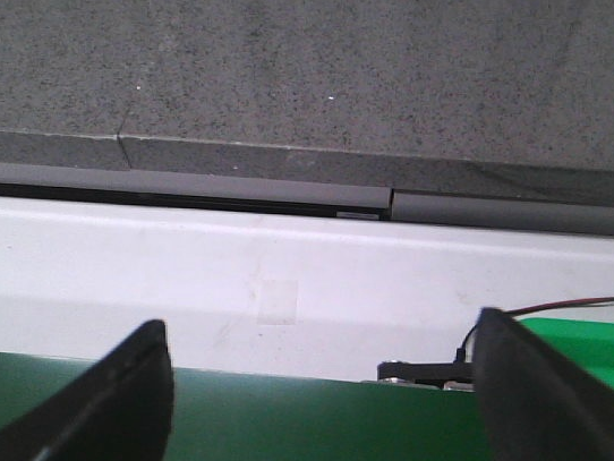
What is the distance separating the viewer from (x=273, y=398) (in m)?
0.335

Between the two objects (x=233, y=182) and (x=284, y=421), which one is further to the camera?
(x=233, y=182)

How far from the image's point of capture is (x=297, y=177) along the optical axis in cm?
44.6

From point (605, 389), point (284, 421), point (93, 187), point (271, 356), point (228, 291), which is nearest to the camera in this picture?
point (605, 389)

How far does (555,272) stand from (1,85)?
48.3 centimetres

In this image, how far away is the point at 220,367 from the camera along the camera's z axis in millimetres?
410

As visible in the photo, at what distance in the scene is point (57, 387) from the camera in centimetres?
34.2

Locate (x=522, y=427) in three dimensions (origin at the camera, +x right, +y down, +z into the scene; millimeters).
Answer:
(36, 33, 93)

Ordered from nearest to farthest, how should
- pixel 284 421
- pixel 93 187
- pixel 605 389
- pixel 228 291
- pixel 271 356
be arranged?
pixel 605 389, pixel 284 421, pixel 271 356, pixel 228 291, pixel 93 187

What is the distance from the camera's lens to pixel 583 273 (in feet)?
1.470

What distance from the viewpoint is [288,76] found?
469mm

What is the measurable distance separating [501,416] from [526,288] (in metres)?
0.368

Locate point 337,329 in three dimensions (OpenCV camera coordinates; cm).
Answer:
(2.3, 7.5, 42.5)

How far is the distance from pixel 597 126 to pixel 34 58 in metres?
0.475

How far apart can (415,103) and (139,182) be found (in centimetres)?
24.2

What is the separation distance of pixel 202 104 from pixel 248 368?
0.689 feet

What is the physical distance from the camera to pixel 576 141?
0.417 meters

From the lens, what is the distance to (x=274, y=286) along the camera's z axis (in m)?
0.452

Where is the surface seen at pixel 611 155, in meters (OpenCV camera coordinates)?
(0.227, -0.056, 0.407)

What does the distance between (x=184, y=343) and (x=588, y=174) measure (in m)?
0.325

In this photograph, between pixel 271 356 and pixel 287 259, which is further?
pixel 287 259

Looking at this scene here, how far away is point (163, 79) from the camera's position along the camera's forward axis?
0.469m

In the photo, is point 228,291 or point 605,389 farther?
point 228,291
